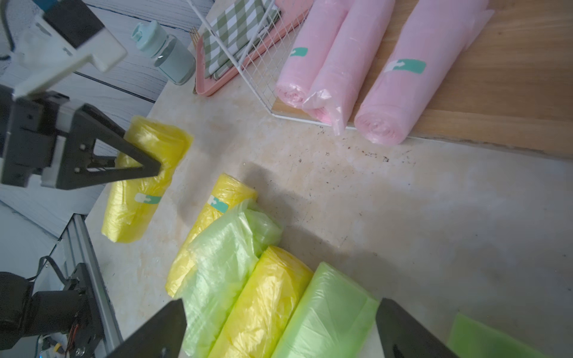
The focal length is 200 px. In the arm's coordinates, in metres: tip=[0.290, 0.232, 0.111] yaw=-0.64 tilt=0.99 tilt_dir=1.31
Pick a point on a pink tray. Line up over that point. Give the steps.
Pink tray: at (207, 87)
Spot straight below the gripper: (323, 299)
Error right in the picture ≈ -0.224 m
Error up in the picture ≈ 0.346 m
Picture right, in the arm's axes = (cos(yaw), sin(yaw)) = (cos(-0.64), sin(-0.64)) = (0.802, -0.597)
Picture up, in the arm's axes = (-sin(yaw), cos(yaw)) = (0.597, 0.802)
Move = error right * picture right + error up * picture up = -0.224 * (0.802, -0.597) + 0.346 * (0.597, 0.802) = (0.027, 0.411) m
New position = tip + move = (0.290, 0.232) + (0.027, 0.411) = (0.317, 0.643) m
Distance to move = sqrt(0.027^2 + 0.411^2) = 0.412 m
Lined up before the move (within 0.02 m)? 0.412 >= 0.02, so no
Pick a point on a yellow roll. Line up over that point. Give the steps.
Yellow roll: at (255, 325)
Spot straight below the gripper: (323, 299)
Error right in the picture ≈ -0.055 m
Error up in the picture ≈ -0.018 m
Picture right, in the arm's axes = (cos(yaw), sin(yaw)) = (cos(-0.64), sin(-0.64)) = (0.802, -0.597)
Picture up, in the arm's axes = (-sin(yaw), cos(yaw)) = (0.597, 0.802)
Move = error right * picture right + error up * picture up = -0.055 * (0.802, -0.597) + (-0.018) * (0.597, 0.802) = (-0.055, 0.018) m
New position = tip + move = (0.290, 0.232) + (-0.055, 0.018) = (0.235, 0.250) m
Distance to move = sqrt((-0.055)^2 + 0.018^2) = 0.058 m
Lined up before the move (within 0.02 m)? 0.058 >= 0.02, so no
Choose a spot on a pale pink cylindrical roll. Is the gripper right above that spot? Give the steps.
Pale pink cylindrical roll: at (444, 25)
Spot straight below the gripper: (323, 299)
Error right in the picture ≈ 0.113 m
Error up in the picture ≈ 0.175 m
Picture right, in the arm's axes = (cos(yaw), sin(yaw)) = (cos(-0.64), sin(-0.64)) = (0.802, -0.597)
Picture up, in the arm's axes = (-sin(yaw), cos(yaw)) = (0.597, 0.802)
Move = error right * picture right + error up * picture up = 0.113 * (0.802, -0.597) + 0.175 * (0.597, 0.802) = (0.195, 0.073) m
New position = tip + move = (0.290, 0.232) + (0.195, 0.073) = (0.485, 0.305) m
Distance to move = sqrt(0.195^2 + 0.073^2) = 0.208 m
Lined up (within 0.02 m)? 0.208 >= 0.02, so no
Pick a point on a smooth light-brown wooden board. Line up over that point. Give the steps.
Smooth light-brown wooden board: at (502, 101)
Spot straight below the gripper: (323, 299)
Error right in the picture ≈ 0.142 m
Error up in the picture ≈ 0.129 m
Picture right, in the arm's axes = (cos(yaw), sin(yaw)) = (cos(-0.64), sin(-0.64)) = (0.802, -0.597)
Picture up, in the arm's axes = (-sin(yaw), cos(yaw)) = (0.597, 0.802)
Move = error right * picture right + error up * picture up = 0.142 * (0.802, -0.597) + 0.129 * (0.597, 0.802) = (0.191, 0.019) m
New position = tip + move = (0.290, 0.232) + (0.191, 0.019) = (0.481, 0.251) m
Distance to move = sqrt(0.191^2 + 0.019^2) = 0.192 m
Lined up before the move (within 0.02 m)? 0.192 >= 0.02, so no
